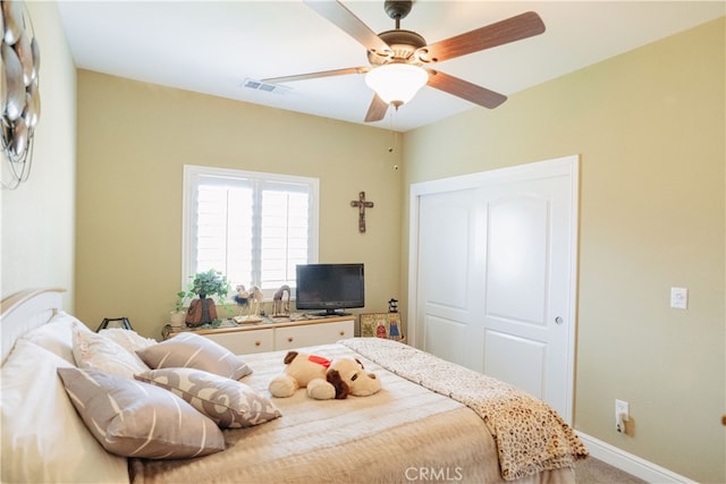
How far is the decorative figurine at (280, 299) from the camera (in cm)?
374.4
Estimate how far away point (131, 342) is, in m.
1.910
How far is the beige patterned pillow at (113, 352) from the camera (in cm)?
144.9
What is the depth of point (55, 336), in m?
1.425
